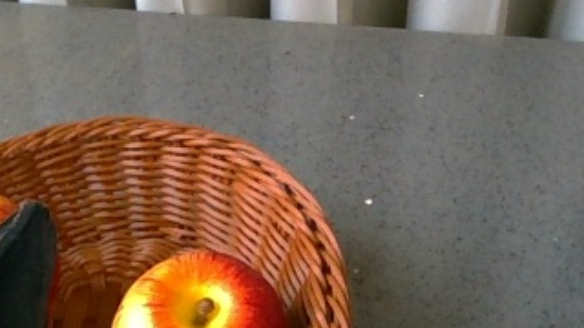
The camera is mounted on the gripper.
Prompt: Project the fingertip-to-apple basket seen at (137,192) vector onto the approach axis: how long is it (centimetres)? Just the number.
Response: 25.0

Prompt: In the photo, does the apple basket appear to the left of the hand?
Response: yes

